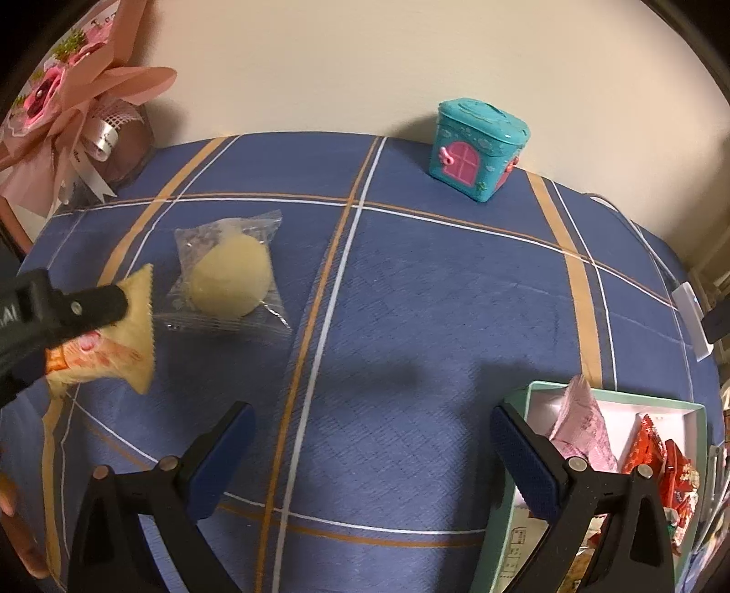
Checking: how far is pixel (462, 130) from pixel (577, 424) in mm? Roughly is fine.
233
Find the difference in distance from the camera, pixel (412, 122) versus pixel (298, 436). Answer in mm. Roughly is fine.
136
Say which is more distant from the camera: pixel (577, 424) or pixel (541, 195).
pixel (541, 195)
